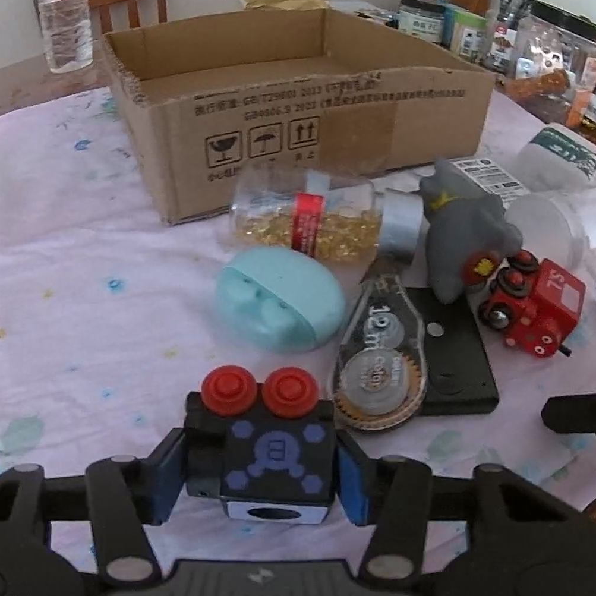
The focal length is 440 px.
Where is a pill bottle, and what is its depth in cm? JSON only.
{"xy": [312, 223], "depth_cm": 19.7}
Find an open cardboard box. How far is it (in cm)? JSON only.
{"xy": [307, 107], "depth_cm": 21.7}
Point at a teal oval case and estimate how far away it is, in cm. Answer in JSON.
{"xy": [280, 298], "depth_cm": 18.3}
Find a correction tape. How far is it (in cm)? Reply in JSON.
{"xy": [374, 360], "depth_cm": 16.9}
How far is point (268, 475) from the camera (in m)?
0.128
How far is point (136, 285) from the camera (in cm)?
21.5
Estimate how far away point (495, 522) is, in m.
0.069
